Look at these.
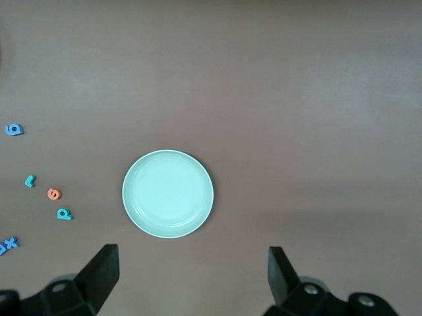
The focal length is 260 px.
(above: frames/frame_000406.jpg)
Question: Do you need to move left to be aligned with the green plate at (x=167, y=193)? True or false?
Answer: true

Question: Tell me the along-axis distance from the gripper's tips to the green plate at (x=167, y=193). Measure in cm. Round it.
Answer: 41 cm

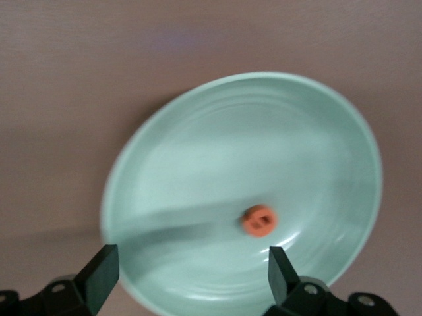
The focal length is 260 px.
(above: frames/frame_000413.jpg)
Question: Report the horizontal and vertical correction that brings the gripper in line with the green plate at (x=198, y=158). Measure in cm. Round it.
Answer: right by 0 cm and up by 6 cm

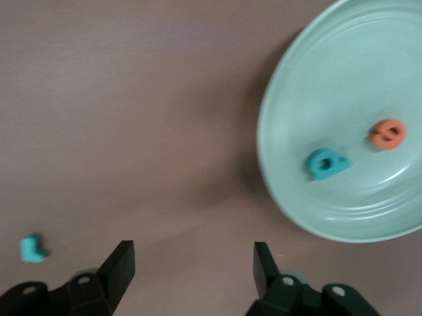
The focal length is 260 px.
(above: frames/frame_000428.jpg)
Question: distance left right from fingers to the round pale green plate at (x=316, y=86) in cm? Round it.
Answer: right by 9 cm

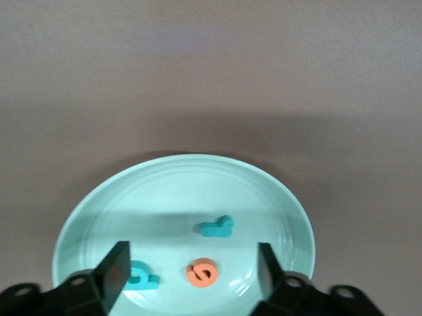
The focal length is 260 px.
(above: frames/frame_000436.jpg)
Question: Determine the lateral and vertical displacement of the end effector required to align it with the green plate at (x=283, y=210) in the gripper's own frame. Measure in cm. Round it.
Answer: right by 7 cm and up by 2 cm

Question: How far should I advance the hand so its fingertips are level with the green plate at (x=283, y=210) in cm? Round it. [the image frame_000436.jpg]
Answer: 4 cm

